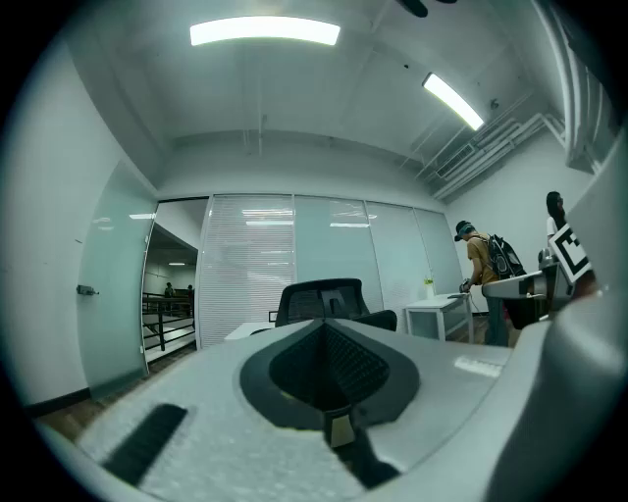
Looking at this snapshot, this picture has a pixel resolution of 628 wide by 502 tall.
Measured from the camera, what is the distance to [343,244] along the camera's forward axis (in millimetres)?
1863

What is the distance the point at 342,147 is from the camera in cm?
236.4

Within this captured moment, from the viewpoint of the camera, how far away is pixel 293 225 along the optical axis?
1.79 m

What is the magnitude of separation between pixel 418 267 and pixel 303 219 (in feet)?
6.18

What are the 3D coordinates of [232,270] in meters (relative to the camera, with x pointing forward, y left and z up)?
(1.505, 0.927, -0.224)

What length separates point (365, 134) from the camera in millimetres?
1963

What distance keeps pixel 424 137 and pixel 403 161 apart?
2.193 ft

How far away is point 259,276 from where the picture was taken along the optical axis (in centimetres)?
155.1

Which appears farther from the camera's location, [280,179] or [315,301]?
[280,179]

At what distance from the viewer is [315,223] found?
185.9 cm

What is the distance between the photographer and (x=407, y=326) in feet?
5.58

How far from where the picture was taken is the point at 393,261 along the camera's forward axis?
195.9 cm

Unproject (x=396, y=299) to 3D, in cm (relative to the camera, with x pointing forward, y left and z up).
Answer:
(181.3, -110.2, -67.6)

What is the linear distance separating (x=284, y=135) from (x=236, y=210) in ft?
4.98

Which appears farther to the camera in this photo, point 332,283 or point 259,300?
point 259,300

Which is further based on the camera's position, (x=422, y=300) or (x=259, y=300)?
(x=422, y=300)

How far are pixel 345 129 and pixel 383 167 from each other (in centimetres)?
104.0

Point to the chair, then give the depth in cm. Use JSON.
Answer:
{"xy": [323, 299], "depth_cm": 41.3}
